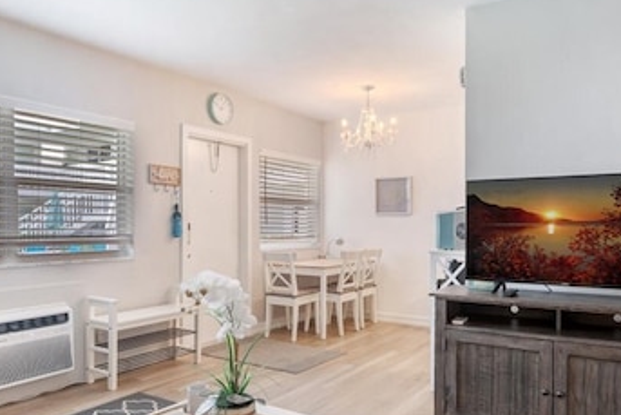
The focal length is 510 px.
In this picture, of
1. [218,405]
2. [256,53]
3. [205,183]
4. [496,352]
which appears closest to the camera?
[218,405]

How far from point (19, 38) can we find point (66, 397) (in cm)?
239

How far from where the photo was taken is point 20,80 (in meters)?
3.48

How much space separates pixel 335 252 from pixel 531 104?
377 cm

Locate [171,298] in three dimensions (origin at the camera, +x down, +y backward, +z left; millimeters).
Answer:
(799, -4385, 1219)

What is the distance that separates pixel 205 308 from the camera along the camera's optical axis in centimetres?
169

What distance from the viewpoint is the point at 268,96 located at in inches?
213

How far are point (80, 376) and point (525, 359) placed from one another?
3.00 meters

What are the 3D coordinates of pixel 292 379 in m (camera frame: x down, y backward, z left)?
(1.31, -3.76, 0.14)

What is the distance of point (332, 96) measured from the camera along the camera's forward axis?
538 centimetres

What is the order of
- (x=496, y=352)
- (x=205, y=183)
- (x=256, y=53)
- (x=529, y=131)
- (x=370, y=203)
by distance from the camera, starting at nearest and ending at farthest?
1. (x=496, y=352)
2. (x=529, y=131)
3. (x=256, y=53)
4. (x=205, y=183)
5. (x=370, y=203)

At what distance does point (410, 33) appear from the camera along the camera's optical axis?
372cm

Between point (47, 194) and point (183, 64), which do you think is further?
point (183, 64)

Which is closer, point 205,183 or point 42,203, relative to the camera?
point 42,203

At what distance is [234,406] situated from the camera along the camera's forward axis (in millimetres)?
1564

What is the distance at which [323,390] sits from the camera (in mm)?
3519

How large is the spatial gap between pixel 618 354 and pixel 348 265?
3.43m

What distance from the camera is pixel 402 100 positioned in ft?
18.3

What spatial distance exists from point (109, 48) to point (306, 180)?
9.85ft

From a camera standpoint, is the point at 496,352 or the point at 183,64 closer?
the point at 496,352

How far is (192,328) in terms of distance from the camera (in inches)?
178

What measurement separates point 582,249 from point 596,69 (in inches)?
40.9

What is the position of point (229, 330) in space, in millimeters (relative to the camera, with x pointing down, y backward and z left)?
(396, -1596, 261)
